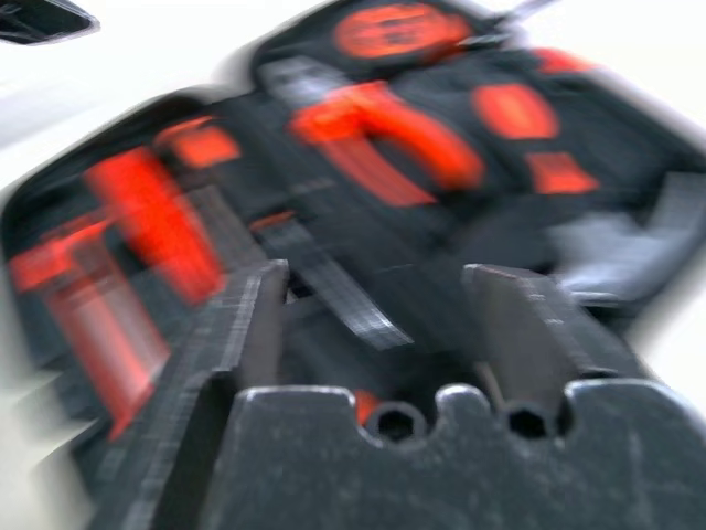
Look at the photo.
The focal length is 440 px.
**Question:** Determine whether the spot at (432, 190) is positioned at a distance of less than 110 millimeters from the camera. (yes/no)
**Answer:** no

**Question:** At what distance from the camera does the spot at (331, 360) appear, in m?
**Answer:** Its depth is about 0.164 meters.

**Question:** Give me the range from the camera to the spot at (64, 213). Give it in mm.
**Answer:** It's 211 millimeters away.

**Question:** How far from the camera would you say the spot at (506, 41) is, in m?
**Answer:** Depth: 0.224 meters.

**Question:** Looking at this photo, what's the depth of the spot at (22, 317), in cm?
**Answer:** Approximately 18.4 centimeters.

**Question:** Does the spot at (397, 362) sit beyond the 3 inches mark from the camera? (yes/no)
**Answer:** yes

